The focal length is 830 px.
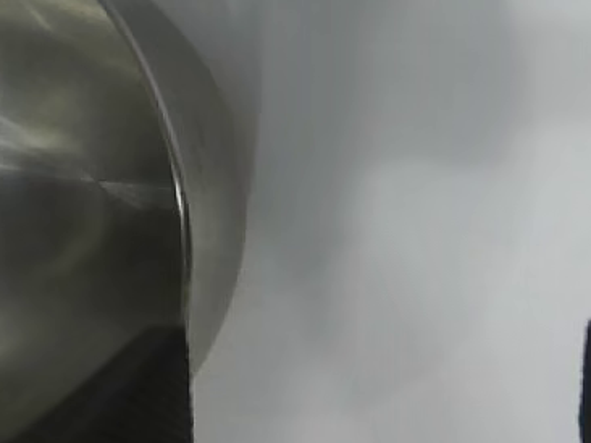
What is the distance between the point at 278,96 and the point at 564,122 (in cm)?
10.6

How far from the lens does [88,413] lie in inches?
3.79

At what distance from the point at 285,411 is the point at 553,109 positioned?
0.154m

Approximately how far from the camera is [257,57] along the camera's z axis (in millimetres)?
313

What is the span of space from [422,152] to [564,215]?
0.179ft

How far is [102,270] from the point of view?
0.335 metres

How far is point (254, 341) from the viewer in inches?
12.94

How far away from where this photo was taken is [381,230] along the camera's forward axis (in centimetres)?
30.4

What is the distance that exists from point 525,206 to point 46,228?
0.187 metres

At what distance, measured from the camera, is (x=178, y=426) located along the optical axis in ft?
0.386

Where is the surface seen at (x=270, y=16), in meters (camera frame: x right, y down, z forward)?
(-0.009, -0.077, 0.309)

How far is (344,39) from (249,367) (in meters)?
0.132

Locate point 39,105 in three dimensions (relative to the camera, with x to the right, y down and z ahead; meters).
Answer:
(-0.098, -0.045, 0.329)

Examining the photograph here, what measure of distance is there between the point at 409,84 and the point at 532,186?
57 mm

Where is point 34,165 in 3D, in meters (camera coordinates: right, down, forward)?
(-0.102, -0.022, 0.338)

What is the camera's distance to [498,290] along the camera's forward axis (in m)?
0.292

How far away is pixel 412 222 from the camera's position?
30.0 cm

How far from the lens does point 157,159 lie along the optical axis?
1.055ft
